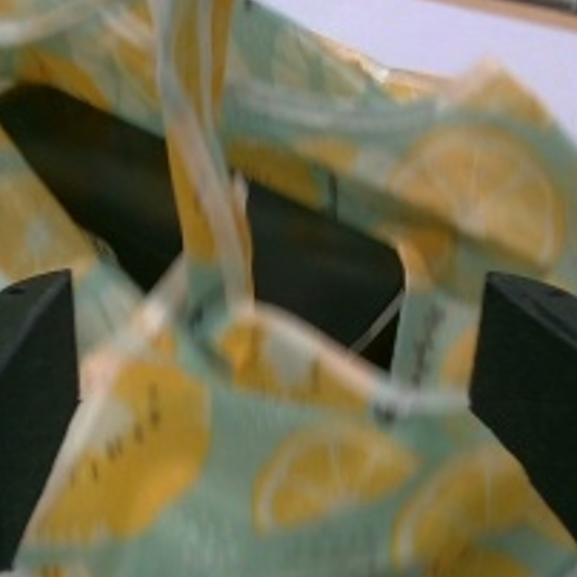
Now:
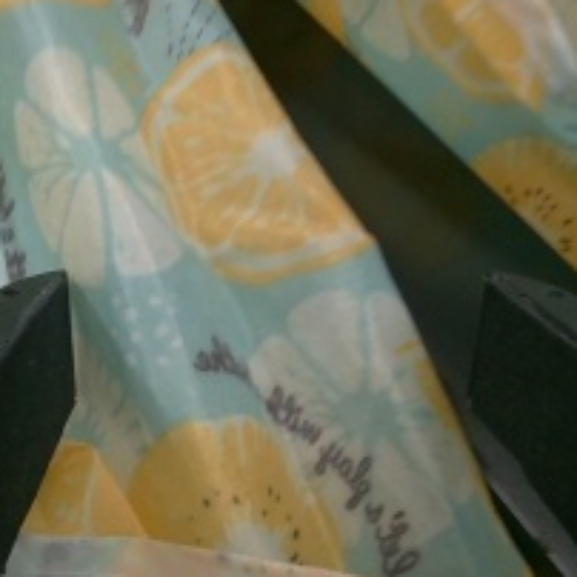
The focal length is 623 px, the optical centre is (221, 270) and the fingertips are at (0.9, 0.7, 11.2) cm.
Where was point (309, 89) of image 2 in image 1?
[100, 138]
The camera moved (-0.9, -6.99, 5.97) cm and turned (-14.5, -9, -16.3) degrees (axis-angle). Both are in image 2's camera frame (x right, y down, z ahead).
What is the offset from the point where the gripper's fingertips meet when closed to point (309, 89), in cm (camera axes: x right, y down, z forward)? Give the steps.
In image 1: (100, 138)
Lens distortion: small
Without the rotation = (100, 138) rotated by (14.5, 9, 16.3) degrees = (261, -53)
Disparity in y = -53 - 89 = -142 px
Pixels from centre = -53 - 270 = -323 px
Depth = (focal length * move down - pixels from centre * move ahead) / disparity = (623 * (-6.99) - (-323) * 5.97) / (-142) = (-4354.77 - (-1928.31)) / (-142) = -2426.46 / (-142) = 17.1 cm
Right of the camera = (x - centre x) * depth / focal length = (309 - 221) * 17.1 / 623 = 2.4 cm
Down from the camera = (y - centre y) * depth / focal length = (89 - 270) * 17.1 / 623 = -5.0 cm
Offset = (right, down, depth) - fingertips = (2.4, -5.0, 17.1) - (0.9, 0.7, 11.2) = (1.5, -5.7, 5.9) cm
Between the fingers? no
